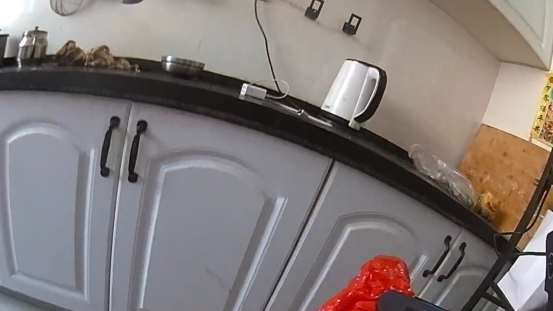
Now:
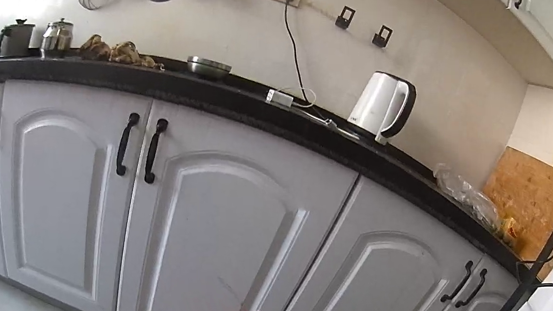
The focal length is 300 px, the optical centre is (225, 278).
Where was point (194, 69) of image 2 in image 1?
[168, 69]
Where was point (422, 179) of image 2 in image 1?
[396, 161]
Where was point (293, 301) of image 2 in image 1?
[279, 285]
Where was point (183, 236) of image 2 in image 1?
[169, 231]
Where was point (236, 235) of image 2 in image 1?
[219, 226]
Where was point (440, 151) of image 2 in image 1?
[415, 132]
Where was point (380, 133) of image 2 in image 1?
[353, 119]
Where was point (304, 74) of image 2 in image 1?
[276, 65]
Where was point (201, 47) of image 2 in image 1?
[174, 46]
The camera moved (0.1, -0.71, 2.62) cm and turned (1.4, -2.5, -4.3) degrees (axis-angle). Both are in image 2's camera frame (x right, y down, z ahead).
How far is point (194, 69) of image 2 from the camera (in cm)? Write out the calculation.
Match in image 1: (168, 69)
Lens distortion: too large to triangulate
Depth by eye ≈ 73.6 cm
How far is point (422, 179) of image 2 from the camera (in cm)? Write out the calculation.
Match in image 1: (396, 161)
Lens distortion: too large to triangulate
Depth by eye ≈ 45.0 cm
